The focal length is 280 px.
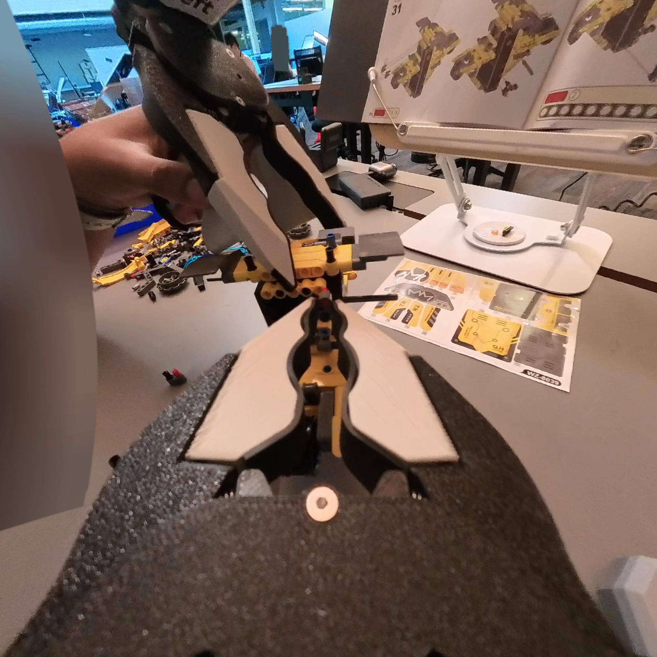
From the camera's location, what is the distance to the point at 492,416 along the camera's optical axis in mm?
208

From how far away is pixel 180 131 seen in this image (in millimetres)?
131

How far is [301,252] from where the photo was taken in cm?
17.1

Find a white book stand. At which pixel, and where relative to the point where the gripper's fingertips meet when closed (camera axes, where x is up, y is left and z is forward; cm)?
(515, 249), offset (8.4, -23.4, 19.1)

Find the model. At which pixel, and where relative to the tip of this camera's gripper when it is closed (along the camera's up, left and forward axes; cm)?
(319, 262), offset (2.4, 0.5, 0.7)

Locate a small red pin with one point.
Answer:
(324,294)

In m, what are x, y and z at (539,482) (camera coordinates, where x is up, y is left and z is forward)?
(-0.098, -0.134, 0.175)

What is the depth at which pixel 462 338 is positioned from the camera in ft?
0.87

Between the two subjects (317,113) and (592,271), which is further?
(317,113)

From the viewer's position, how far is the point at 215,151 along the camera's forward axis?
0.464 ft

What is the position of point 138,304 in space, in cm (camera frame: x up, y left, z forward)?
(3.1, 25.2, 36.4)

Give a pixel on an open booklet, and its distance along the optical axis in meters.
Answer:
(498,53), 0.227 meters

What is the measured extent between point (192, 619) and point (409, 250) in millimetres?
402

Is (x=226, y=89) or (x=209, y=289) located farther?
(x=209, y=289)

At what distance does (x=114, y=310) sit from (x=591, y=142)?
50.9cm

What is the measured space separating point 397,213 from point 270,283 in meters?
0.38

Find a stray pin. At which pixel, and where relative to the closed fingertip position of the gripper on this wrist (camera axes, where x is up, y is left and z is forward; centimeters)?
(175, 376), offset (-6.0, 14.4, 10.6)

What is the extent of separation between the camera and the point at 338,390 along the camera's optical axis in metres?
0.15

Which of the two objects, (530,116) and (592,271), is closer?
(530,116)

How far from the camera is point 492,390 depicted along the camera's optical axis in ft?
0.73

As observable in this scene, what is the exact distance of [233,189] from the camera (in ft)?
0.46

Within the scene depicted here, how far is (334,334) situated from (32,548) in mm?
246
